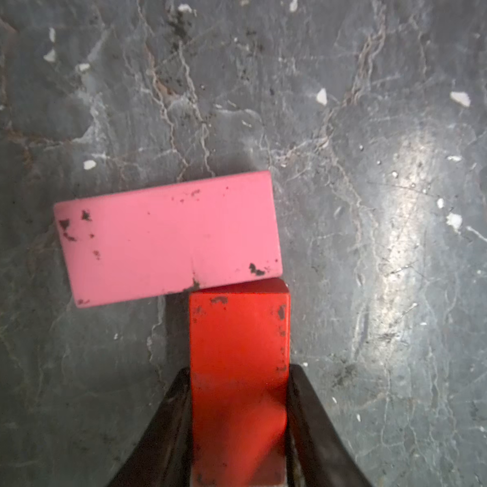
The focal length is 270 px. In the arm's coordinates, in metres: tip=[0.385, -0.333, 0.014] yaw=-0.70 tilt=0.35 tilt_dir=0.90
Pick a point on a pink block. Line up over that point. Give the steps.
Pink block: at (167, 238)
Going straight down, the gripper lands at: (241, 386)
Offset right in the picture ≈ -0.020 m
Offset up in the picture ≈ 0.051 m
Picture right, in the arm's axes = (cos(yaw), sin(yaw)) = (cos(-0.70), sin(-0.70)) = (0.765, -0.644)
Picture up, in the arm's axes = (-sin(yaw), cos(yaw)) = (0.644, 0.765)
Move = offset right × picture right + offset up × picture up = -0.020 × (0.765, -0.644) + 0.051 × (0.644, 0.765) = (0.018, 0.052) m
New position = tip + move = (0.385, -0.333) + (0.018, 0.052) = (0.403, -0.281) m
Length of the move = √(0.018² + 0.052²) = 0.055 m
Lined up before the move (within 0.02 m)? 0.055 ≥ 0.02, so no
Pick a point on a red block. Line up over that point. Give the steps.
Red block: at (238, 337)
Going straight down, the gripper lands at: (241, 386)
Offset right in the picture ≈ -0.001 m
Offset up in the picture ≈ 0.026 m
Picture right, in the arm's axes = (cos(yaw), sin(yaw)) = (cos(-0.70), sin(-0.70)) = (0.765, -0.644)
Picture up, in the arm's axes = (-sin(yaw), cos(yaw)) = (0.644, 0.765)
Move = offset right × picture right + offset up × picture up = -0.001 × (0.765, -0.644) + 0.026 × (0.644, 0.765) = (0.016, 0.021) m
New position = tip + move = (0.385, -0.333) + (0.016, 0.021) = (0.401, -0.312) m
Length of the move = √(0.016² + 0.021²) = 0.026 m
Lined up before the move (within 0.02 m)? 0.026 ≥ 0.02, so no
